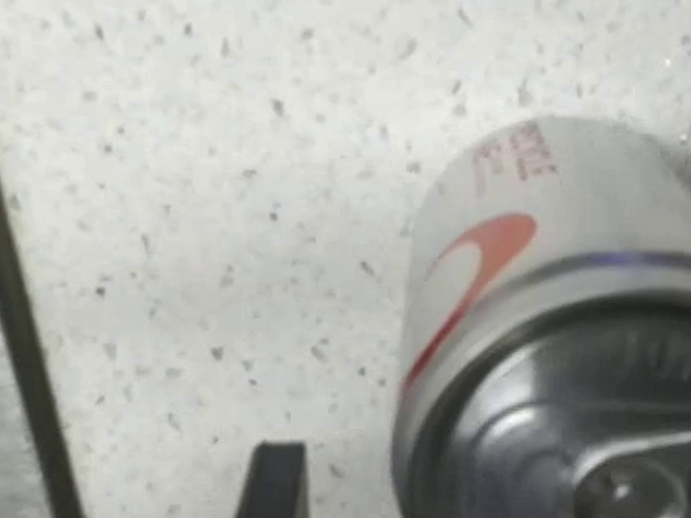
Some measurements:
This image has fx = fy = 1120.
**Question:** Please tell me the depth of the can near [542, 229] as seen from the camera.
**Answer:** Around 5.6 inches.

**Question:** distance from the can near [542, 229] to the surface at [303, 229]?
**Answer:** roughly 3.7 inches

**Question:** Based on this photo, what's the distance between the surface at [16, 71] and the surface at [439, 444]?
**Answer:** They're about 5.3 inches apart.

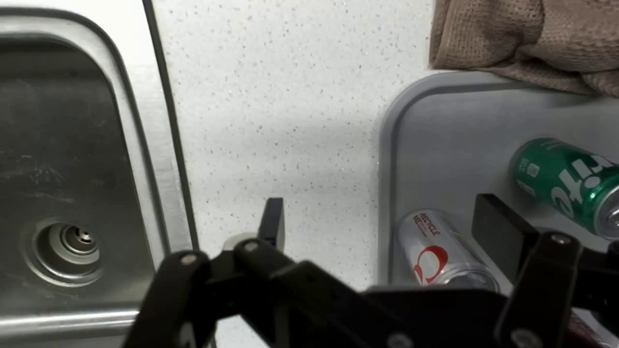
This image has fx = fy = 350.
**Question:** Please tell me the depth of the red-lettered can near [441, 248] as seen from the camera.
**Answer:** Around 11.6 inches.

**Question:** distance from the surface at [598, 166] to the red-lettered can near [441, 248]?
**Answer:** roughly 5.3 inches

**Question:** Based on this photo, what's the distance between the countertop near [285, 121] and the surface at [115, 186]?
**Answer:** They're about 11.3 inches apart.

